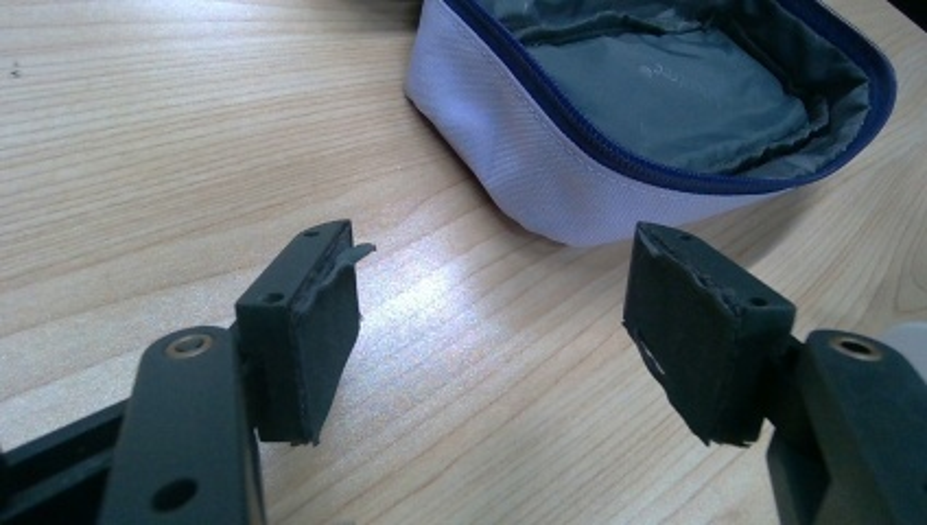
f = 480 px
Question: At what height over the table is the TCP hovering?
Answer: approximately 37 mm

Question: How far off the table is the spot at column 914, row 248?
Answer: approximately 0 mm

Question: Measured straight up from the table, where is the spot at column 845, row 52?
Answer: approximately 38 mm

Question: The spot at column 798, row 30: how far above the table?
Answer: approximately 33 mm

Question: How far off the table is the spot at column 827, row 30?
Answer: approximately 39 mm

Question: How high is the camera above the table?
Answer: approximately 121 mm

